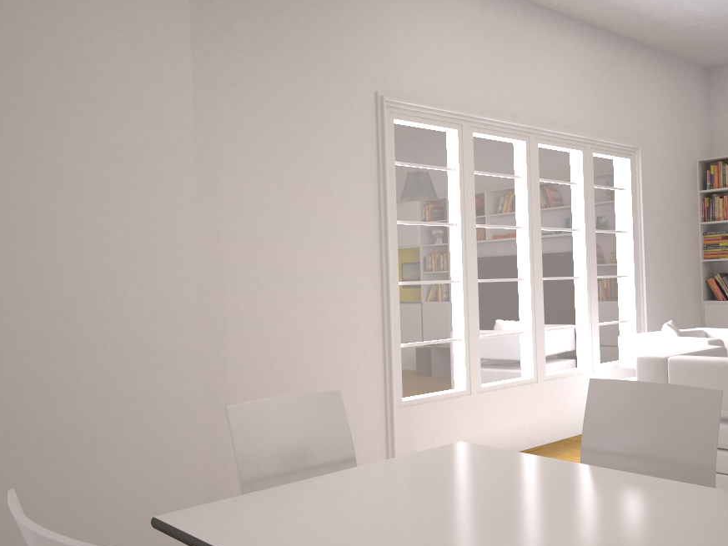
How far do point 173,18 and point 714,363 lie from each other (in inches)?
128

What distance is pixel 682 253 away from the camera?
7496 millimetres

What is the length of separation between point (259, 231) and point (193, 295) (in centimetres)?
65

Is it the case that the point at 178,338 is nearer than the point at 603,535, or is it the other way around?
the point at 603,535

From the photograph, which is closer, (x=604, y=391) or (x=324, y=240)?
(x=604, y=391)

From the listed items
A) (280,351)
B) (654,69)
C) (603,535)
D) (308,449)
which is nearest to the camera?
(603,535)

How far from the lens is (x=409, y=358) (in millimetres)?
4935

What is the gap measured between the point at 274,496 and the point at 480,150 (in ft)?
12.9

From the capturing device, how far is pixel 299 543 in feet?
5.46

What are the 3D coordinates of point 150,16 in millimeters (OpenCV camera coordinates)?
(-1020, -1226, 3506)

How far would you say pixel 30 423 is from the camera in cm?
308

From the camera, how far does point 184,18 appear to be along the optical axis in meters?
3.63

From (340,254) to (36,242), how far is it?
1.86 metres

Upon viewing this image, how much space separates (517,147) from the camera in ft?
19.0

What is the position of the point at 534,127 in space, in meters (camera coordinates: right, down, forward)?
(1.33, -1.13, 5.83)

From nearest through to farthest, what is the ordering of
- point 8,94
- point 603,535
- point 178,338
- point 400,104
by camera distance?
point 603,535 → point 8,94 → point 178,338 → point 400,104

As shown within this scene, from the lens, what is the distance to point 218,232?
12.9ft

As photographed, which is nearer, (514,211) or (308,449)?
(308,449)

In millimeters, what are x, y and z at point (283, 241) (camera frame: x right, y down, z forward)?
(-457, -181, 4209)

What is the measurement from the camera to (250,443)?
2.35 metres

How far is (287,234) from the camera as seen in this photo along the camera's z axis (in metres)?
4.23

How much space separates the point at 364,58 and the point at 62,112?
207 cm

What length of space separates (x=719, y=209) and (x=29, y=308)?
22.5 ft
